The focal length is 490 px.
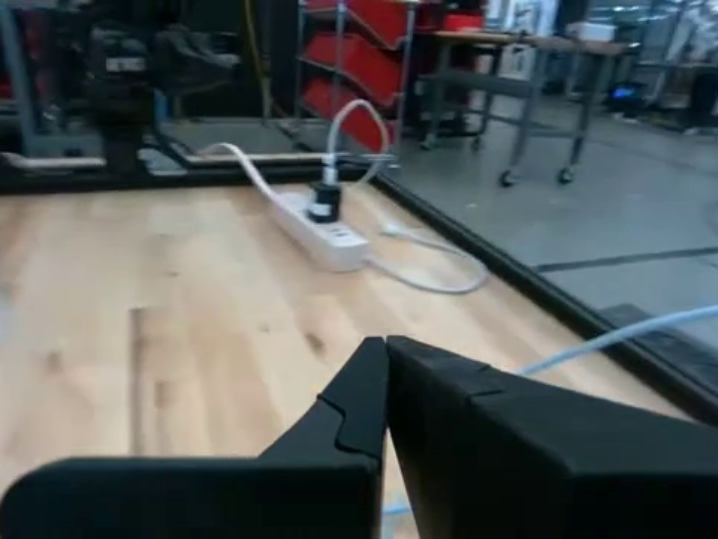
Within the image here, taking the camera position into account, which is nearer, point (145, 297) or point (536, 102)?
point (145, 297)

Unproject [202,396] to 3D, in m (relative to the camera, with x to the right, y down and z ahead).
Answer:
(-0.103, 0.083, 0.314)

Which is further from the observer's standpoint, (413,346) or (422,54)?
(422,54)

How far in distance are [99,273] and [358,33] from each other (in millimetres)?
2732

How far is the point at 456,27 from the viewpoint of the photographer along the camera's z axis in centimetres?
377.0

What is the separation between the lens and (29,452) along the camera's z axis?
0.838 ft

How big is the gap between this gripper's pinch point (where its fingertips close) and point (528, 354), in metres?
0.314

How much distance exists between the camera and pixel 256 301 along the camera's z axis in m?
0.429

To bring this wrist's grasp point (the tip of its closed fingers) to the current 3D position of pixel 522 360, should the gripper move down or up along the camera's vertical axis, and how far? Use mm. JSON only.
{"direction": "down", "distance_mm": 51}

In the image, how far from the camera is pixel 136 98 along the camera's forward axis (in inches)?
20.98

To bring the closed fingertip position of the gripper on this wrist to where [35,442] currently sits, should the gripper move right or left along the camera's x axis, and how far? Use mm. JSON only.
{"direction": "left", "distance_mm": 188}

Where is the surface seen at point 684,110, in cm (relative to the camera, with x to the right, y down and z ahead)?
(328.8, -161.4, 503.8)

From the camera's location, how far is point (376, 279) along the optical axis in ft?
1.595

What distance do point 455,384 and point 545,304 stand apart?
42.2 cm

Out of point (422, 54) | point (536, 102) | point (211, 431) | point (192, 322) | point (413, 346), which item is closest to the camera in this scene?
point (413, 346)

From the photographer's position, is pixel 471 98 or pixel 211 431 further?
pixel 471 98

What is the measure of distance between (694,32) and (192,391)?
238.49 inches

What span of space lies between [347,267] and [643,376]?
0.264 meters

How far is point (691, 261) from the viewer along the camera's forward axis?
248.1 centimetres

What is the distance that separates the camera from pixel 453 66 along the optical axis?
3.989m

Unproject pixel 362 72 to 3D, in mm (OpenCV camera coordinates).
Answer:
(20, -1171, 2893)

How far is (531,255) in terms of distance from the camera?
2.348 metres

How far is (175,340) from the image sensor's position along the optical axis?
1.209 ft

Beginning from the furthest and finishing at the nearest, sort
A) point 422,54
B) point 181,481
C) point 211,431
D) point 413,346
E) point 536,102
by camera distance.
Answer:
1. point 422,54
2. point 536,102
3. point 211,431
4. point 413,346
5. point 181,481

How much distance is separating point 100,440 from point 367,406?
259 mm

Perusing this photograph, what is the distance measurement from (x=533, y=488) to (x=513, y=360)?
1.161 feet

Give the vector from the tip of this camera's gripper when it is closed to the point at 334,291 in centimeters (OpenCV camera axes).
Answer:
(-2.9, 0.1, 34.8)
